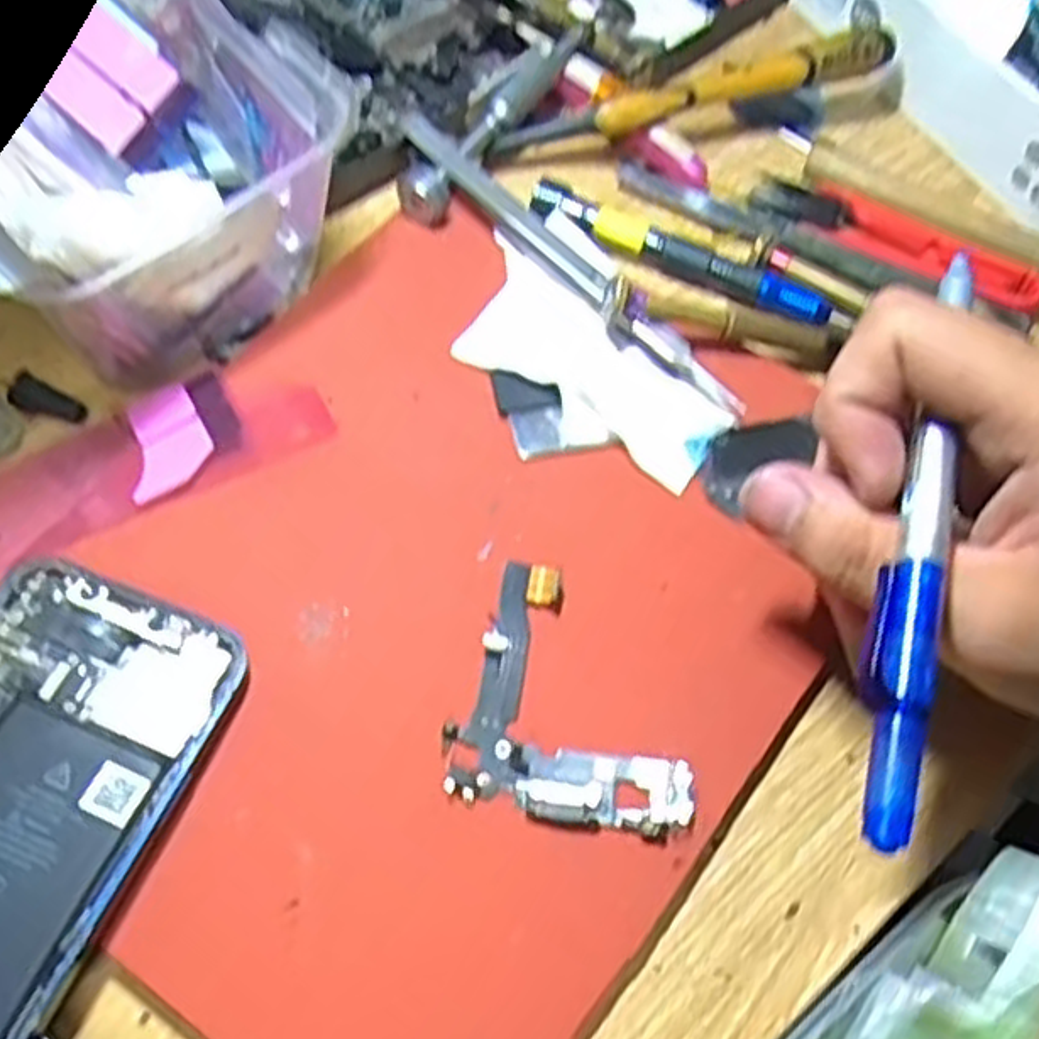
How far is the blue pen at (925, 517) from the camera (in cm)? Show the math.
Edges: (951, 260), (879, 855)
Actual span parallel to the image plane: about 13.5 cm
Span in the image = sqrt((951 - 879)^2 + (855 - 260)^2) = 599 px
Focal length: about 1070 px
Distance = focal length * actual span / span in the image = 1070 * 13.5 / 599 = 24.1 cm
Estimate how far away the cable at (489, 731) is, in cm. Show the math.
Edges: (553, 568), (553, 826)
Actual span parallel to the image plane: about 6.8 cm
Span in the image = 826 - 568 = 258 px
Distance = focal length * actual span / span in the image = 1070 * 6.8 / 258 = 28.2 cm
